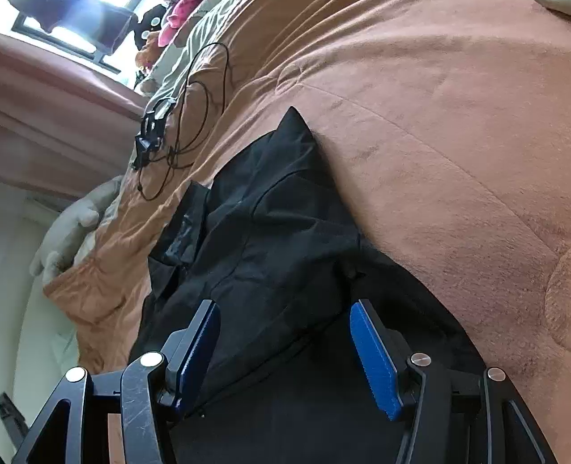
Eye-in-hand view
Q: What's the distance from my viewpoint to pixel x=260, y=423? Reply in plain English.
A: The distance between the lens and pixel x=260, y=423 is 16.8 centimeters.
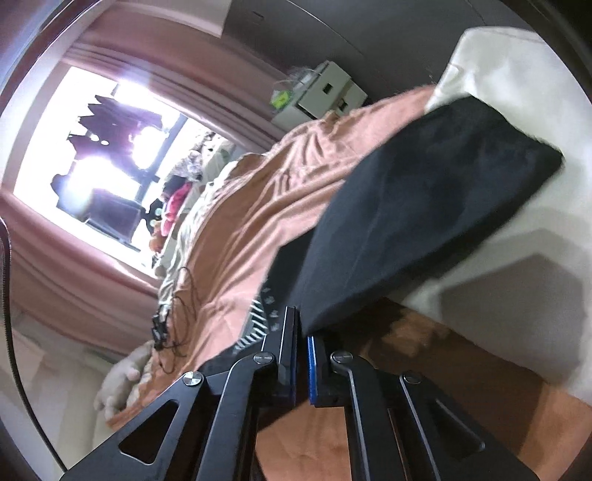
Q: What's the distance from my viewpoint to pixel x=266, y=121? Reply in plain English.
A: The distance between the lens and pixel x=266, y=121 is 130.5 centimeters.
